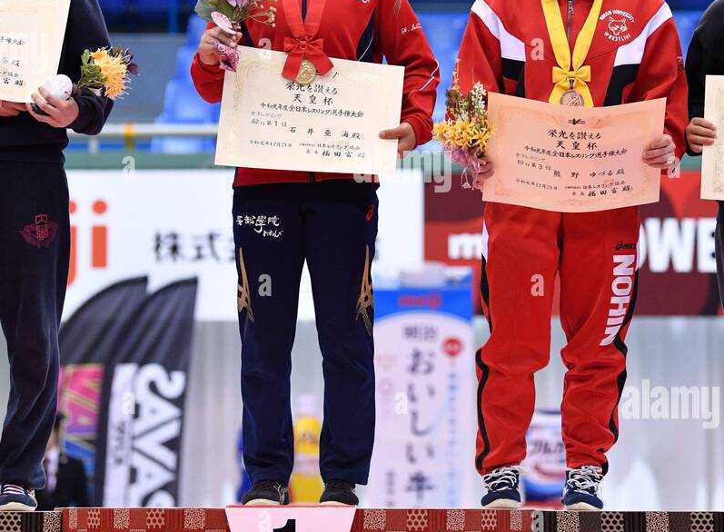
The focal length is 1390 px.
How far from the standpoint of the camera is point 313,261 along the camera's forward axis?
3862mm

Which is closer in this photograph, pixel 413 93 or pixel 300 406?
pixel 413 93

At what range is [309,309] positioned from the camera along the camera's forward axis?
22.1 feet

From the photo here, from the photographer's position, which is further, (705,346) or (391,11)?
(705,346)

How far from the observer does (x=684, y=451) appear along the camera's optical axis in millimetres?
6686

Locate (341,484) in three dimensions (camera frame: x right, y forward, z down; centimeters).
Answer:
(-6, 377, 59)

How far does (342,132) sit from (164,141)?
13.3 feet

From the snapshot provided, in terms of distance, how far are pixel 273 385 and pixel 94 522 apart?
670 mm

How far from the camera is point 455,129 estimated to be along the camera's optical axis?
12.2 feet

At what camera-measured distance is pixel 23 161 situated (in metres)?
3.83

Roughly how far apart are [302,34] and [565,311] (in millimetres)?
1063

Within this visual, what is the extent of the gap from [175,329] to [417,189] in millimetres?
1356

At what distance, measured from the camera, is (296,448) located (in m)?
6.94

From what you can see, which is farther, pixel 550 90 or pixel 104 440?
pixel 104 440

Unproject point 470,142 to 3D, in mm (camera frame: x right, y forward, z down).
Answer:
(290, 3725, -330)

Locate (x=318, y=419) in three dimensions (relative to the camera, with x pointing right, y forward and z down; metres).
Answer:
(-0.21, 6.83, 0.75)

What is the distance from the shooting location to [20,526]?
11.1 ft

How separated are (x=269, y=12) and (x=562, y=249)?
104cm

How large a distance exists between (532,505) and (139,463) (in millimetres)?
1941

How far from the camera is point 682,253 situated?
6695mm

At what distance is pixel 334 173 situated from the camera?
151 inches
